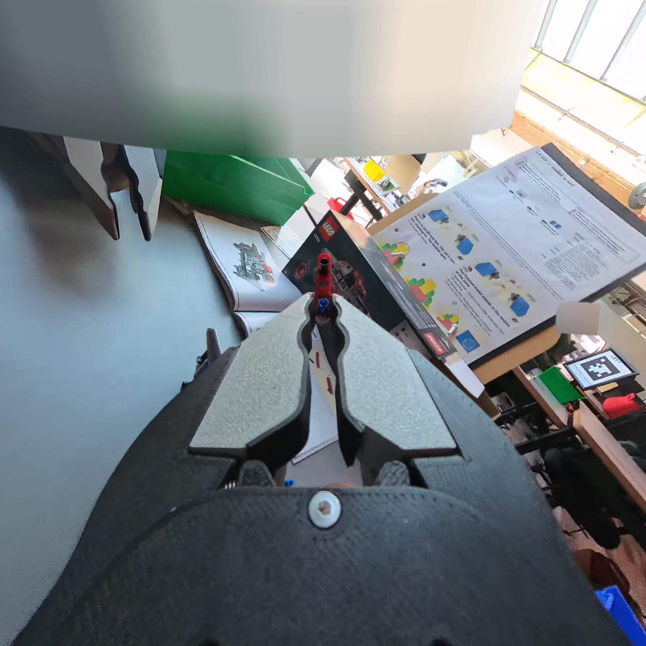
more remote of the surface at (342,338) and the surface at (388,226): The surface at (388,226).
the surface at (131,517)–the surface at (645,290) distance: 724 centimeters.
farther-by the surface at (636,331) vs the surface at (367,291): 435 centimeters.
more distant of the surface at (645,290) / the surface at (188,175): The surface at (645,290).
the surface at (131,517) range from camera: 5 centimeters.
the surface at (636,331) to the surface at (188,175) dist: 713 centimeters.
